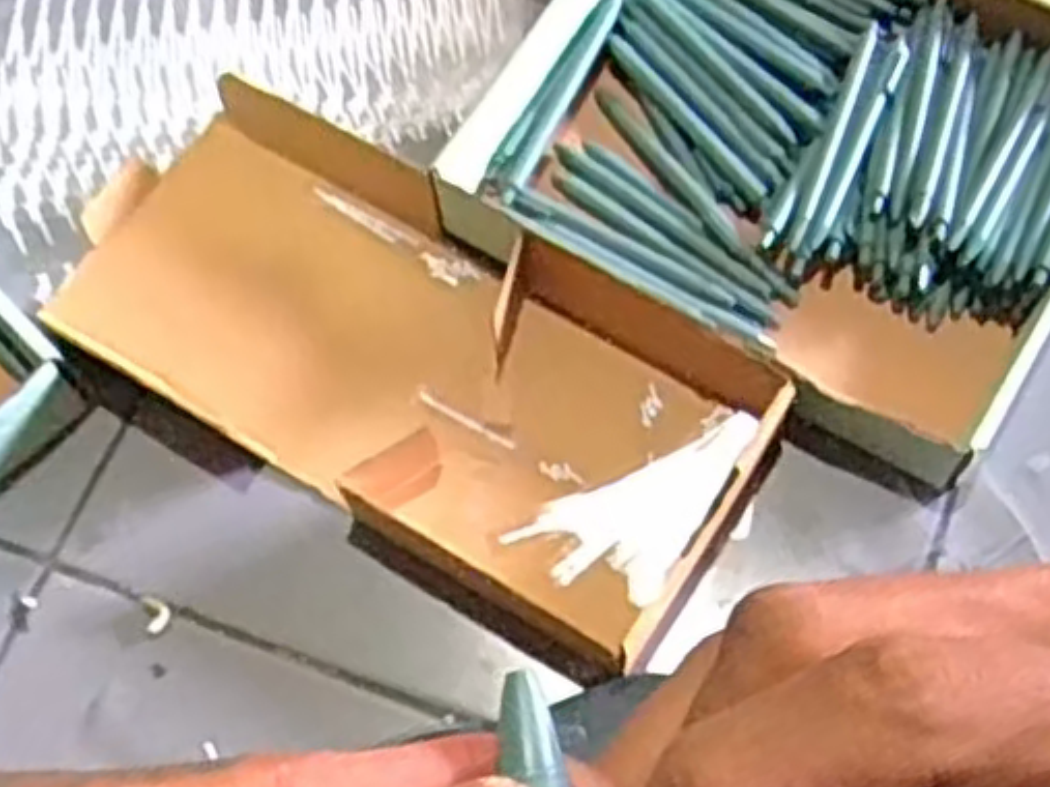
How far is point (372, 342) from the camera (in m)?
0.63
